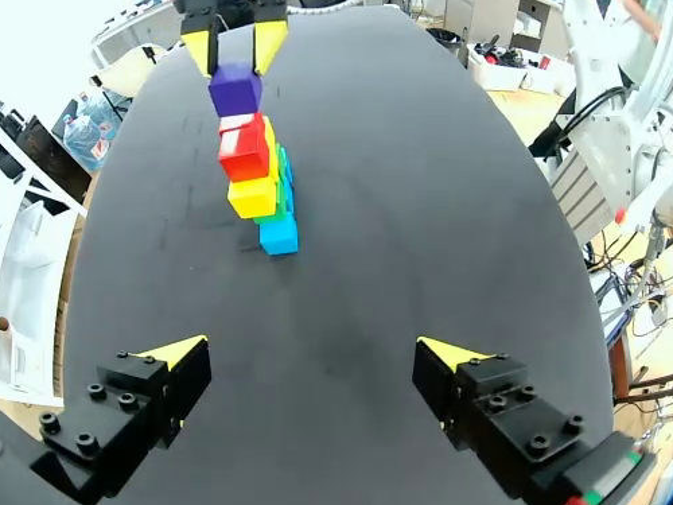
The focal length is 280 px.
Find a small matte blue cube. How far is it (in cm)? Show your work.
Location: (277, 237)
Endpoints: (260, 238), (296, 232)
Size in pixels = √((296 − 260)² + (238 − 232)²) = 36 px
Actual size ≈ 3.3 cm
Depth = focal length × actual size ÷ size in pixels = 280 × 3.3 ÷ 36 = 25.7 cm
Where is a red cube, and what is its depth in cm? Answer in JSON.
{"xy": [245, 156], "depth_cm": 19.1}
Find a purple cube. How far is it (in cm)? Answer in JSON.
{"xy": [236, 86], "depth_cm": 16.2}
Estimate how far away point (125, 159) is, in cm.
40.3
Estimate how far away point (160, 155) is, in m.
0.386
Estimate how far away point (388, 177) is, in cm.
30.5
